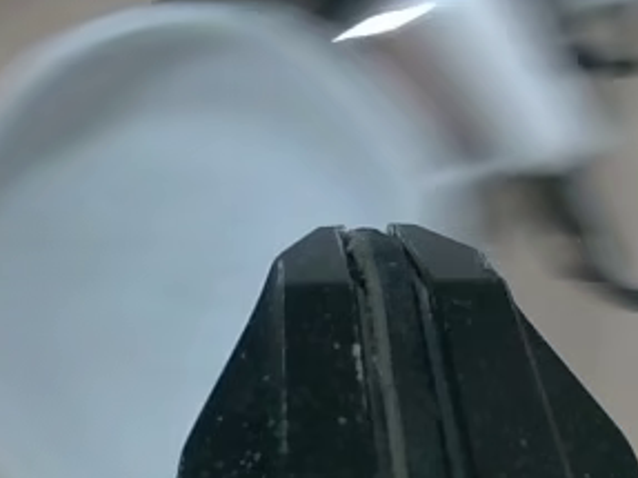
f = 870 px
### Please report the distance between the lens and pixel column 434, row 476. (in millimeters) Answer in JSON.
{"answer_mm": 62}

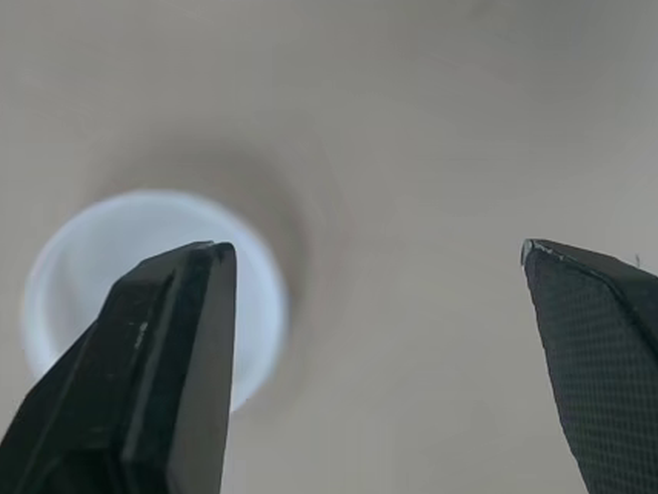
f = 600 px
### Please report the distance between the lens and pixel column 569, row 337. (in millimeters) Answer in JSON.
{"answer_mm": 87}

